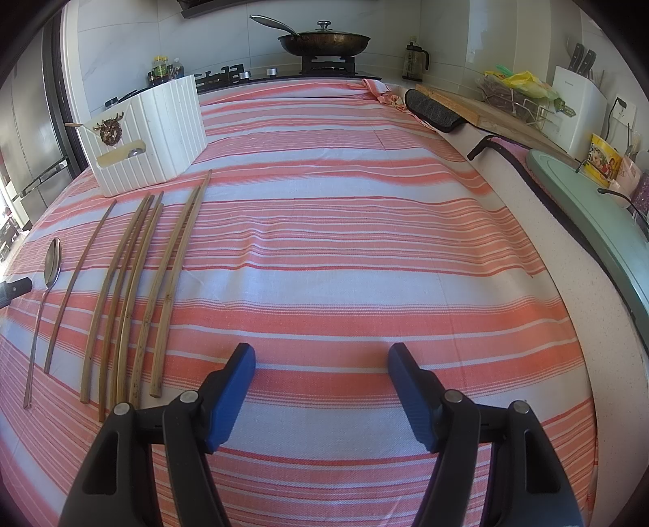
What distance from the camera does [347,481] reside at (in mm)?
80

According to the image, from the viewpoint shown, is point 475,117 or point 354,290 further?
point 475,117

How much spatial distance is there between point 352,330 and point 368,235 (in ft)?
0.249

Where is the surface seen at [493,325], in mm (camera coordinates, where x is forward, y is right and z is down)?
(124, 106, 27)

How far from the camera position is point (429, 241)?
0.170 m

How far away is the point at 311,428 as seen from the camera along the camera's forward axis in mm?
97

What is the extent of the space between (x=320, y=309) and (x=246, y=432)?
0.076 meters

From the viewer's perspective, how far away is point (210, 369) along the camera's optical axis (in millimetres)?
114

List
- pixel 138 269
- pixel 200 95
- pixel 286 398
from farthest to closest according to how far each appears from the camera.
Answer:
pixel 200 95, pixel 138 269, pixel 286 398

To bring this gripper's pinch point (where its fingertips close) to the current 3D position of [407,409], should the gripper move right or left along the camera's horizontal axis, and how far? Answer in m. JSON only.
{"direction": "right", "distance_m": 0.033}

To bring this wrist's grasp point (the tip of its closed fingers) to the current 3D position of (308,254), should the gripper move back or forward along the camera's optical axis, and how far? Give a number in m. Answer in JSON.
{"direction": "forward", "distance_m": 0.034}

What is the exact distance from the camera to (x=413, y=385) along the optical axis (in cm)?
8.1

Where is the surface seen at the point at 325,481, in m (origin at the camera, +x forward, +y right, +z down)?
(0.081, 0.002, 0.086)

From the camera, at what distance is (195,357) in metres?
0.118

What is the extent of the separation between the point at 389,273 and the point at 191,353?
12.6 centimetres

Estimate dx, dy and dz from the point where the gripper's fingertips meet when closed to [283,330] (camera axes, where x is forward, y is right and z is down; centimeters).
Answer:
(0.0, -2.1, -1.0)

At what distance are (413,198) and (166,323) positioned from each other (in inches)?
8.52

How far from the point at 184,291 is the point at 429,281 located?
0.157 meters

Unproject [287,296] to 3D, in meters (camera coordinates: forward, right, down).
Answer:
(0.143, -0.019, 0.009)

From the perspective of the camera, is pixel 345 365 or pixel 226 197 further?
pixel 226 197

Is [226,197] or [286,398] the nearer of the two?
[286,398]

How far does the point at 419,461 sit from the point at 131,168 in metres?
0.386

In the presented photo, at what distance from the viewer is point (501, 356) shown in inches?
4.34

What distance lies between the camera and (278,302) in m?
0.141

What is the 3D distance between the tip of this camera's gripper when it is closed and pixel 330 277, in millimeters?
44

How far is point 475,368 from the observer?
109mm

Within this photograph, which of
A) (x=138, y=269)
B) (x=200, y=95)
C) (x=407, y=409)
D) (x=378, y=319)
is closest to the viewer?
(x=407, y=409)
